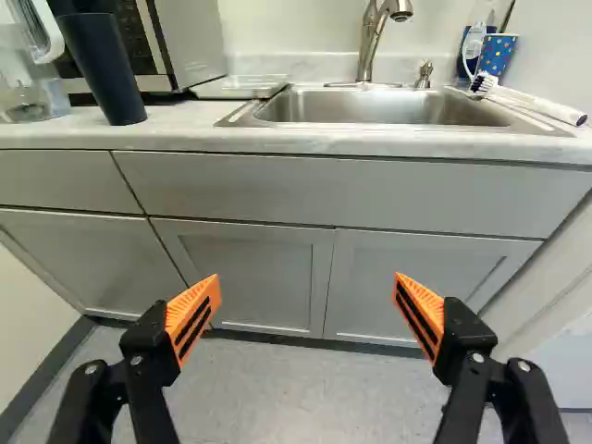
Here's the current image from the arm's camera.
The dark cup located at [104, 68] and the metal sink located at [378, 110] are 64.8 cm apart.
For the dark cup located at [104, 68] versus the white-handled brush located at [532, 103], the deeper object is the white-handled brush.
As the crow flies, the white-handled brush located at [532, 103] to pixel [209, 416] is 111.7 cm.
